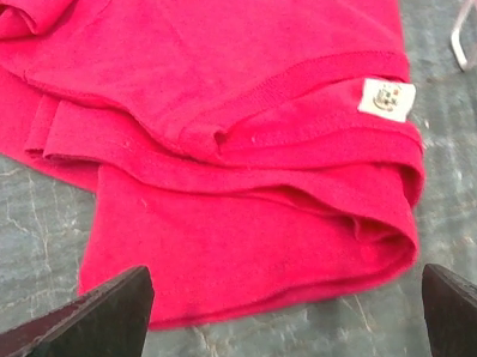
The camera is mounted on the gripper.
**Tell me the sideways offset of the red cloth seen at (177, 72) relative to the end effector. In millimeters, please. Count right as positive.**
-60

**How far must the jaws travel forward to reach the level of the red cloth (millimeters)?**
148

